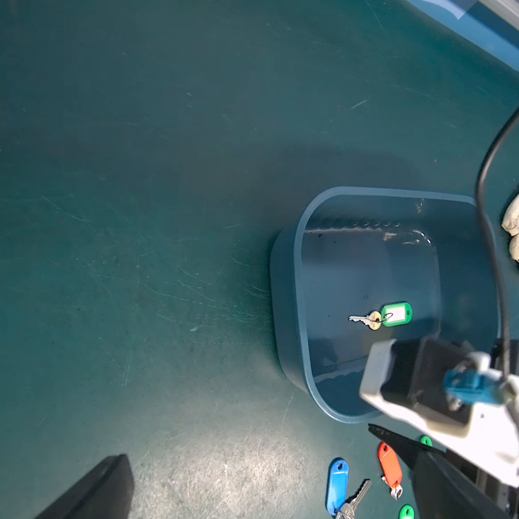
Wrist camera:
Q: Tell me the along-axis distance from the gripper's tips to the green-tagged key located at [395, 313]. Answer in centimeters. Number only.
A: 21.0
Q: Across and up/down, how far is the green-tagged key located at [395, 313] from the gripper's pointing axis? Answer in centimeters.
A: right by 13.1 / down by 8.6
